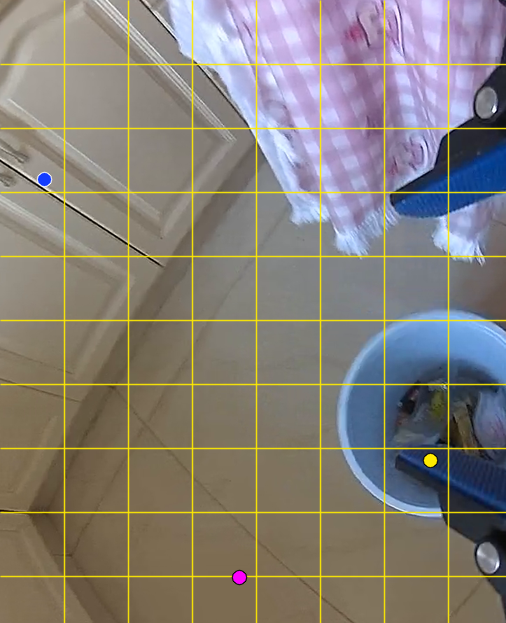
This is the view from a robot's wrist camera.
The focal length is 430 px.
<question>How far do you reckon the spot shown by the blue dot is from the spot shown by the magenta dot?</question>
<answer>86.9 cm</answer>
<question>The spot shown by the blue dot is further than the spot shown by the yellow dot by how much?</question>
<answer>63.5 cm</answer>
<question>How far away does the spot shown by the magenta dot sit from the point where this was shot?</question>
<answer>75.3 cm</answer>
